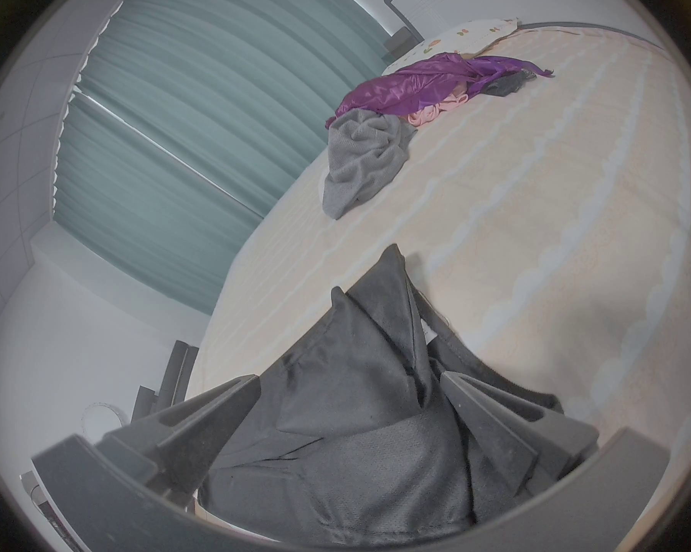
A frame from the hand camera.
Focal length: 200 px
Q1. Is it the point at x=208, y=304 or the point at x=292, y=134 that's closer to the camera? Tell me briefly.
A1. The point at x=292, y=134, by the look of it.

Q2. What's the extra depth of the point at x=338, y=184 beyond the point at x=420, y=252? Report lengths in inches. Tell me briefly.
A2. Just about 5.6 inches.

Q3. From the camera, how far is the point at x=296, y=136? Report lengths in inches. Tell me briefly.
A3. About 47.5 inches.

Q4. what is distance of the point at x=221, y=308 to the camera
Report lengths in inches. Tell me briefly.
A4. Somewhere near 33.0 inches.

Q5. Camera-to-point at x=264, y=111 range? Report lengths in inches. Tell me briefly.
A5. Estimated at 41.6 inches.

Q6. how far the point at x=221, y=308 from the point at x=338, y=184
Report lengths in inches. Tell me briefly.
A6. Estimated: 32.6 inches.

